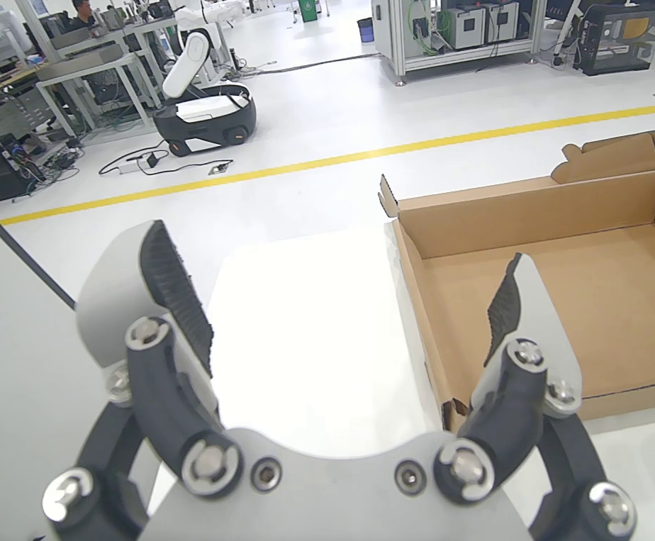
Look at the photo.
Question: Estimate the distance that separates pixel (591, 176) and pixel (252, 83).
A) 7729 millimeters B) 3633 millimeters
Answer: B) 3633 millimeters

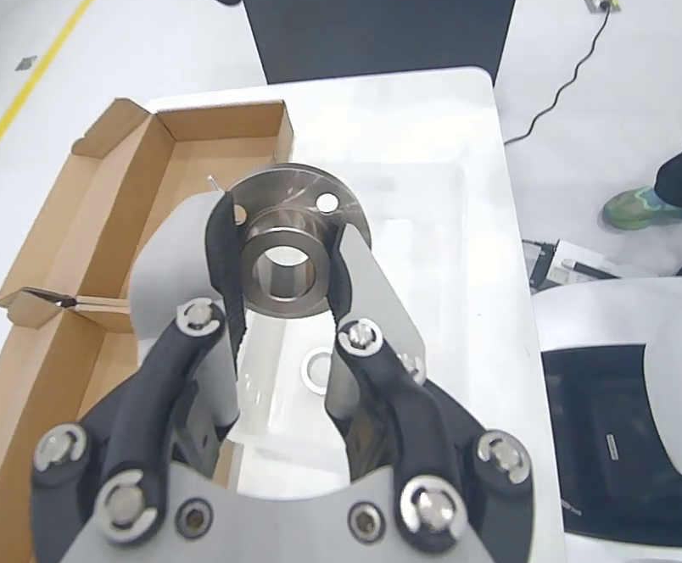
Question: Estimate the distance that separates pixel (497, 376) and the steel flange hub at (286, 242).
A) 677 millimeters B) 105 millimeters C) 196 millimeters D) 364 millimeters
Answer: D) 364 millimeters

